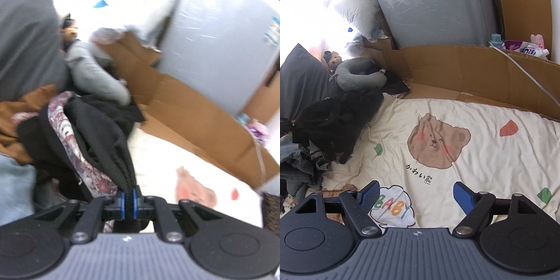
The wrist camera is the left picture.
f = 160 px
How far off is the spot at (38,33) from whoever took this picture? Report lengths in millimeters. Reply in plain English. Along the camera's viewing axis, the spot at (38,33) is 301 millimeters out.
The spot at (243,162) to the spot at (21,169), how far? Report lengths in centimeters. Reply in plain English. The spot at (243,162) and the spot at (21,169) are 85 centimeters apart.
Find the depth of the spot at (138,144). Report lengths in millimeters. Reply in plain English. The spot at (138,144) appears at a camera distance of 577 millimeters.
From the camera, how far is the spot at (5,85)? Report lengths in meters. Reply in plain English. The camera is separated from the spot at (5,85) by 0.28 meters.
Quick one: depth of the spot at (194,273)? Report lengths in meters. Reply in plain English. From where the picture was taken, the spot at (194,273) is about 0.04 meters away.
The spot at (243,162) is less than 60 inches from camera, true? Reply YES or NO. YES
